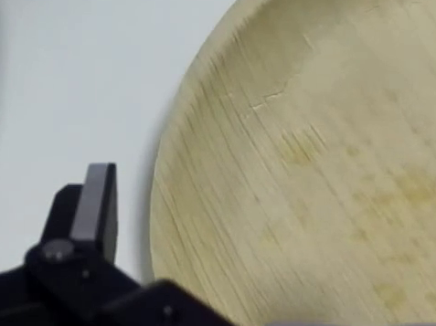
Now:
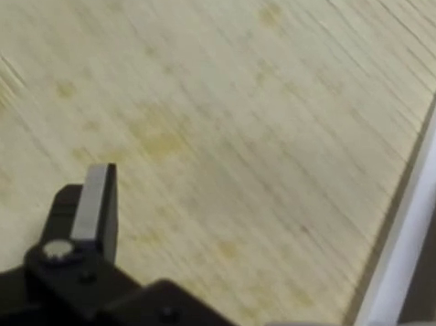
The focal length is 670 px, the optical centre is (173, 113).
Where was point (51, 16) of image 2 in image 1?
[347, 102]
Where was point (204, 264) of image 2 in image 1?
out of view
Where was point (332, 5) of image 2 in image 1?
out of view
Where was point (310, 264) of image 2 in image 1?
out of view
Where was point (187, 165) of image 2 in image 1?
out of view
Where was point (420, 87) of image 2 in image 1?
out of view
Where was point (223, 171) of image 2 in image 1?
out of view
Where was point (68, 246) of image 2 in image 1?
on the gripper
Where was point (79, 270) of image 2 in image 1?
on the gripper
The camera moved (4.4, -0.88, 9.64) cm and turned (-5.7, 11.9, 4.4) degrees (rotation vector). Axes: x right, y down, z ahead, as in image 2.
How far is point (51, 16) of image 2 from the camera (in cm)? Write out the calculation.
Same point in image 1: (347, 102)
Lens distortion: small
With the camera's turn undone = (347, 102) rotated by (5.7, -11.9, -4.4) degrees = (201, 28)
Shift in x = 201 − 51 = 150 px
Pixels from centre = 201 − 173 = 28 px
Depth = (focal length × move right − pixels from centre × move ahead) / shift = (670 × 4.4 − 28 × 9.64) / 150 = (2948 − 269.92) / 150 = 2678.08 / 150 = 17.9 cm
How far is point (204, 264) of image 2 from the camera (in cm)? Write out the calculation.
Same point in image 1: out of view, so can't triangulate
Estimated depth ≈ 18.4 cm
